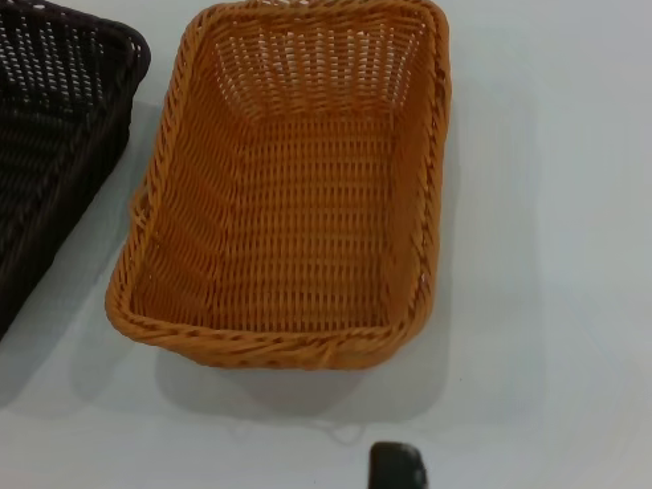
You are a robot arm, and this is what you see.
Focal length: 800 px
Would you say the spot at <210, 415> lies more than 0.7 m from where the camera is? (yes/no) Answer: no
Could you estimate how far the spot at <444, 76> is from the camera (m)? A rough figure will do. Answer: 0.54 m
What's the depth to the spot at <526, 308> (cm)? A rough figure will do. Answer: 53 cm
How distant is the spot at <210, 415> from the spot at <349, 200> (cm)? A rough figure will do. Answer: 19 cm
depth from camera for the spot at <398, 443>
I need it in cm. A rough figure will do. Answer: 49 cm
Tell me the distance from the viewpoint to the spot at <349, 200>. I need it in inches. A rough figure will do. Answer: 23 in
